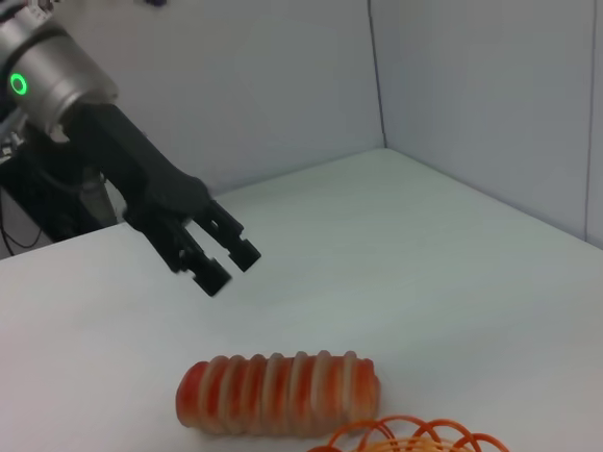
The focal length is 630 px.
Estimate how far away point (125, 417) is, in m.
0.490
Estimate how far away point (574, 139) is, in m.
0.572
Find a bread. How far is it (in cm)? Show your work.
Position in the image: (276, 390)
Edge pixels: (176, 402), (380, 390)
Apparent size = √((380 − 176)² + (402 − 390)²) = 204 px
Physical size ≈ 14.5 cm
Depth = focal length × physical size ÷ apparent size = 630 × 14.5 ÷ 204 = 44.8 cm
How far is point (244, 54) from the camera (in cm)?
81.6
